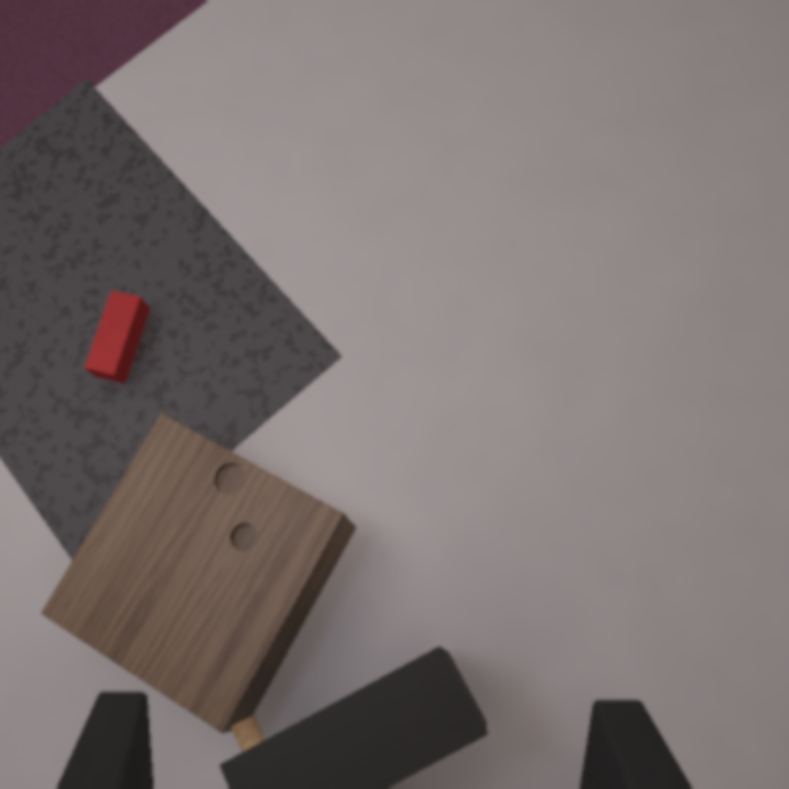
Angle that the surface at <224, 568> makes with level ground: 0°
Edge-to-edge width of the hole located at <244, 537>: 18 mm
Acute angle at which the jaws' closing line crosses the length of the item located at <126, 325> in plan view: 75°
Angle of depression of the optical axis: 73°
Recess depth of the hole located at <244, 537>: 8 mm
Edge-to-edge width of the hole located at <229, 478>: 21 mm
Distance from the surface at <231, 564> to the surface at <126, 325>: 206 mm
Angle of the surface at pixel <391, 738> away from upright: 90°
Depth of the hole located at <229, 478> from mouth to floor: 7 mm
